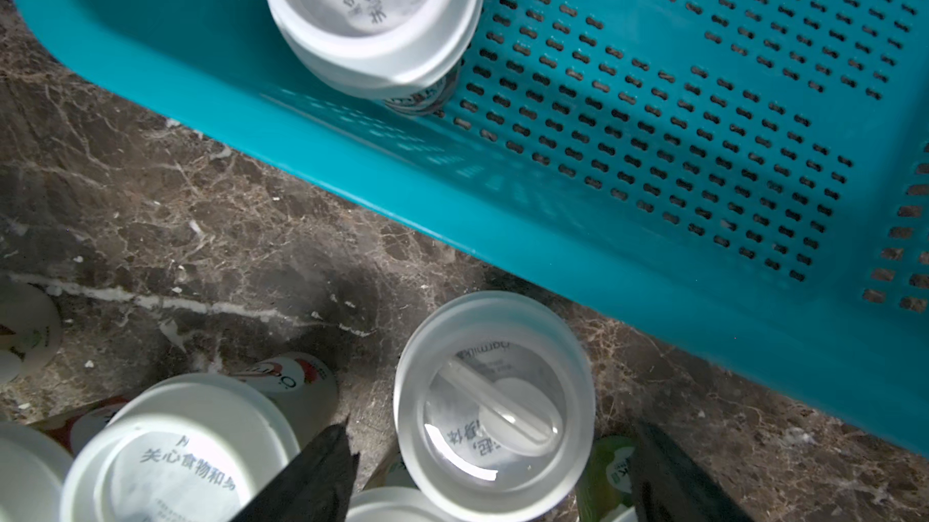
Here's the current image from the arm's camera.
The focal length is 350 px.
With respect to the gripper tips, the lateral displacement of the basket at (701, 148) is 11.3 cm to the right.
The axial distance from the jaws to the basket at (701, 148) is 12.4 cm.
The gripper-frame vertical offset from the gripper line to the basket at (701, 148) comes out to 4.7 cm up.
